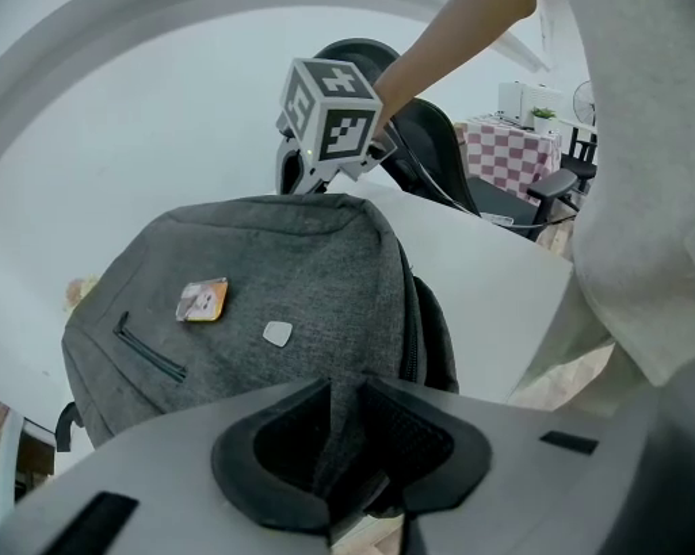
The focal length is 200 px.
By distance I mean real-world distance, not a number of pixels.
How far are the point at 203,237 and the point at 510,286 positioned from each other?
0.33 meters

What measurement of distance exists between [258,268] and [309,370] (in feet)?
0.33

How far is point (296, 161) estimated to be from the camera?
23.2 cm

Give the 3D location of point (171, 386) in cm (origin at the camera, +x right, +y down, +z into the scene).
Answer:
(-13.9, 8.6, 12.0)

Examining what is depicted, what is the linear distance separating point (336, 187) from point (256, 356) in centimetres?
36.5

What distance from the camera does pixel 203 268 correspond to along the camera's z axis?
0.18 m

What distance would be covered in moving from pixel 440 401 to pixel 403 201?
0.955 ft

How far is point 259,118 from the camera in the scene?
1.717ft

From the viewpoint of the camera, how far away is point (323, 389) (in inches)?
3.64

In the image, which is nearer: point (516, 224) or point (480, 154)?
point (516, 224)

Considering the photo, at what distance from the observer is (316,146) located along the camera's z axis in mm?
151

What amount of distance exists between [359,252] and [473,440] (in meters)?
0.14

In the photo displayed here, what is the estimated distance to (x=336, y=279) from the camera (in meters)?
0.15

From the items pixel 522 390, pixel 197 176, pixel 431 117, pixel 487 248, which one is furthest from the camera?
pixel 197 176

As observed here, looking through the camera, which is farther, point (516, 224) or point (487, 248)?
point (516, 224)

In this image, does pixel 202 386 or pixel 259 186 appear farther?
pixel 259 186

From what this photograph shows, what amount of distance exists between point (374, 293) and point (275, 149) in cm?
69.6

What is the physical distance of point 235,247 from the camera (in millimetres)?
190

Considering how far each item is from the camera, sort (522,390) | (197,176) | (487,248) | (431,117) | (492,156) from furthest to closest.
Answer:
1. (492,156)
2. (197,176)
3. (431,117)
4. (487,248)
5. (522,390)

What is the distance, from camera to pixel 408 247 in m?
0.23

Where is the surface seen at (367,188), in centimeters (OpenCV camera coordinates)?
(3.8, -16.5, 36.0)

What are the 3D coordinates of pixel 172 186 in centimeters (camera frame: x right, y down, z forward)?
(-52.1, -27.5, 47.0)

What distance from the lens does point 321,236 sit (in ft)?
0.59
